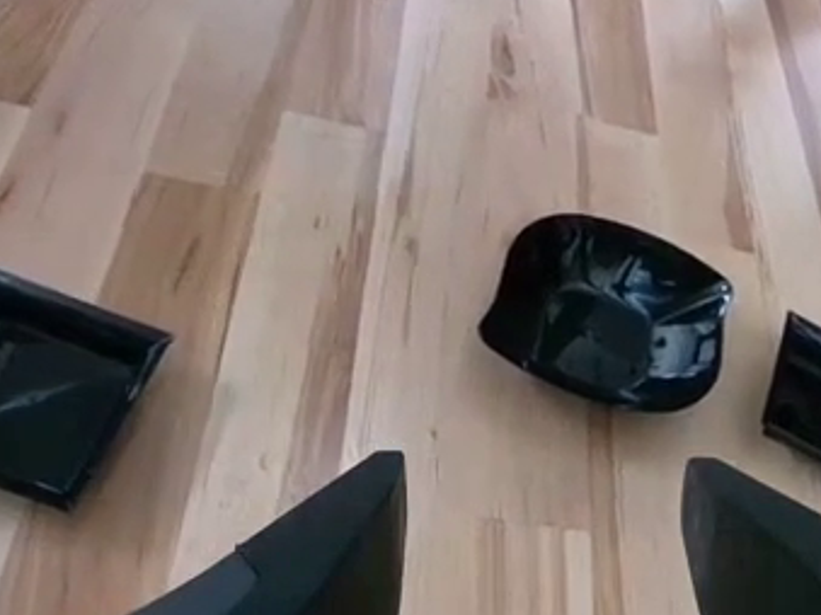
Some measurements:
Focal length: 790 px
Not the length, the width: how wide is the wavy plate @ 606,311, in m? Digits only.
0.088
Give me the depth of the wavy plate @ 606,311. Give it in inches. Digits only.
11.3
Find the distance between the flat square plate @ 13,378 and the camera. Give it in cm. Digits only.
23.5
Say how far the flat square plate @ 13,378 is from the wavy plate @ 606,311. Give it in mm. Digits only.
195
